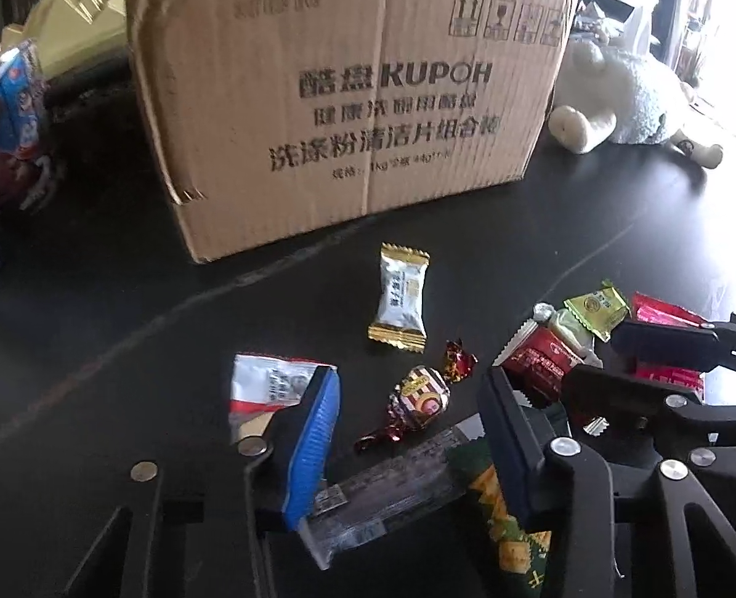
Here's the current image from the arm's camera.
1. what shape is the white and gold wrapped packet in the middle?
rectangular with crimped ends
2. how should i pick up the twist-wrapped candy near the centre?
grip it gently around its round middle rather than by the twisted ends.
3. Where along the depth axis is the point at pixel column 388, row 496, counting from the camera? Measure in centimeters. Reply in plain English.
I'd estimate 12.2 cm.
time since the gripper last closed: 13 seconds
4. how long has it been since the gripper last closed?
13 seconds
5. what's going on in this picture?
a gripper is reaching over a dark table scattered with wrapped sweets and snack packets, with a cardboard box and a plush toy behind them.
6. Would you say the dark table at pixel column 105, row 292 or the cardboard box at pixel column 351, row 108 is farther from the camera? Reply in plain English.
The farther one is the dark table.
